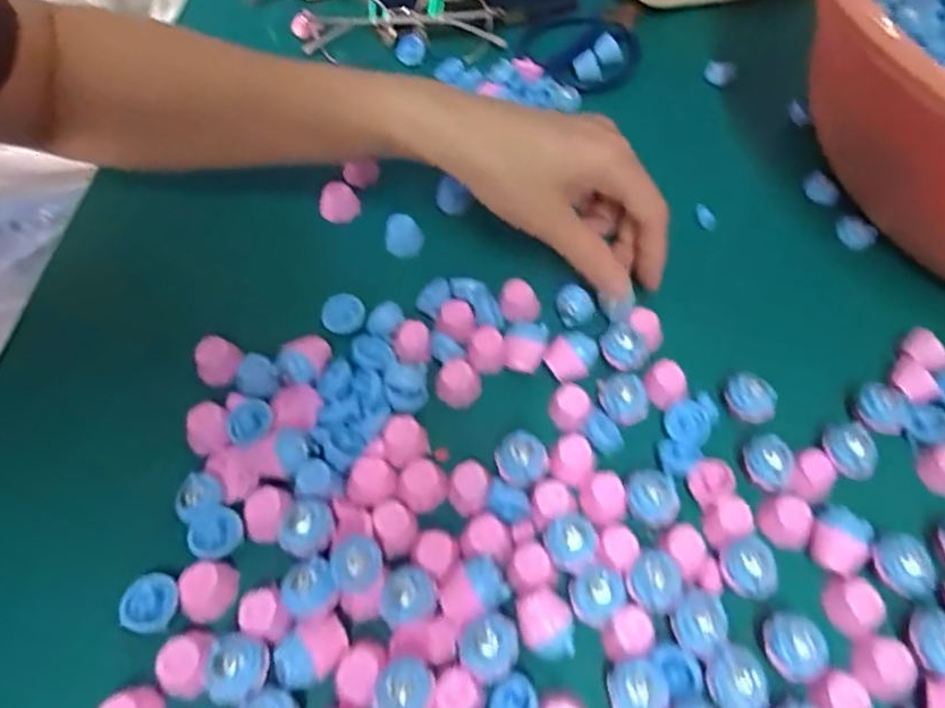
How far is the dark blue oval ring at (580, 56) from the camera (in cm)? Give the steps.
Edges: (514, 55), (640, 55)
Actual span ≈ 8.6 cm
Apparent span = 640 - 514 = 126 px
Focal length ≈ 680 px
Distance from the camera = focal length · actual span / apparent span = 680 · 8.6 / 126 = 46.4 cm
